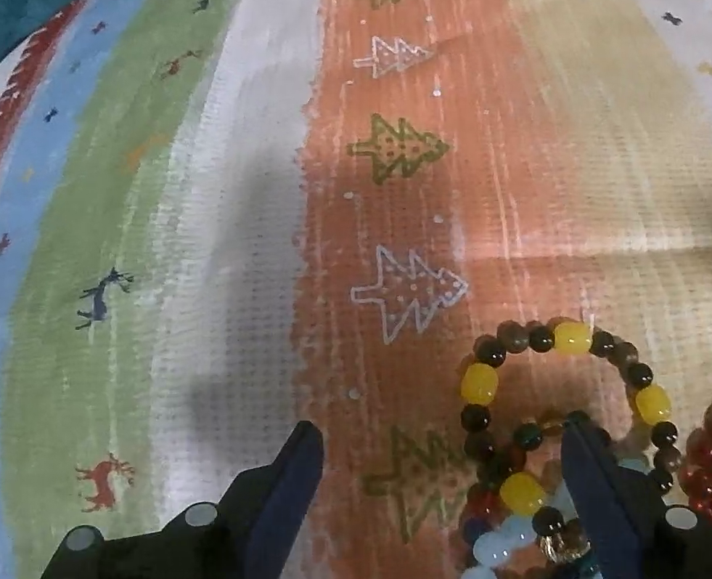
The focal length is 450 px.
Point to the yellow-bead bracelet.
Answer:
[570, 399]

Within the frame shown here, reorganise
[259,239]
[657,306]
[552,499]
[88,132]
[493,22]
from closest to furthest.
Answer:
[552,499] → [657,306] → [259,239] → [493,22] → [88,132]

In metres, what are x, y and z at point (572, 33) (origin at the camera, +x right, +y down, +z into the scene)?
(0.115, -0.151, 0.204)

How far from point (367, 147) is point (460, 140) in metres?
0.04

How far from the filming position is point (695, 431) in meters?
0.12

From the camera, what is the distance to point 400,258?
0.17 m

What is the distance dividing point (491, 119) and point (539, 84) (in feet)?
0.12

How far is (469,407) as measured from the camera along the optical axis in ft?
0.46

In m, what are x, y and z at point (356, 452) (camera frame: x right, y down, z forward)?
(-0.001, 0.054, 0.141)

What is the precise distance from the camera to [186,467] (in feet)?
0.49

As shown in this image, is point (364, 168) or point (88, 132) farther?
point (88, 132)

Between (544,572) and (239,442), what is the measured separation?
0.11 meters

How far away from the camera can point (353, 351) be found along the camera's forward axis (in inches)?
6.12

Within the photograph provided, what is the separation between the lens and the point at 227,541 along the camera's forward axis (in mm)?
70

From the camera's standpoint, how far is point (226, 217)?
0.19 m

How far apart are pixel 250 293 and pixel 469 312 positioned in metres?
0.08

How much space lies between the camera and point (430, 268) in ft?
0.54

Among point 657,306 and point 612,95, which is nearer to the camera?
point 657,306
